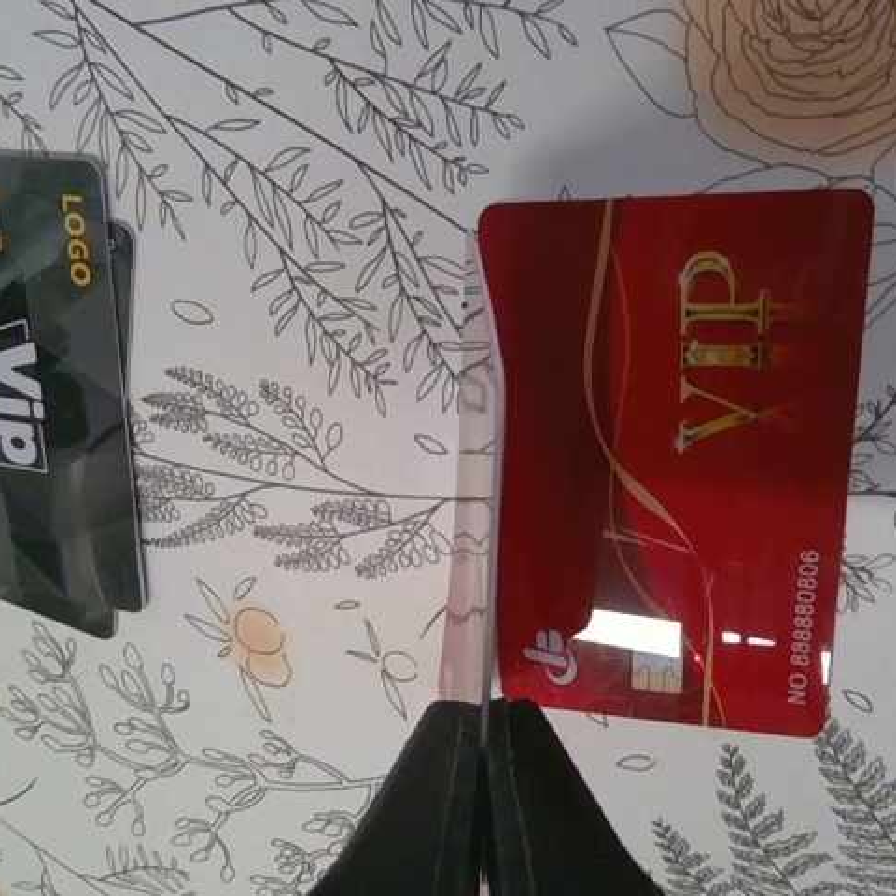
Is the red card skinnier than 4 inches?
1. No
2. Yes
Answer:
2
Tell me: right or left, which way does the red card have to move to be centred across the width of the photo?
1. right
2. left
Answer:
2
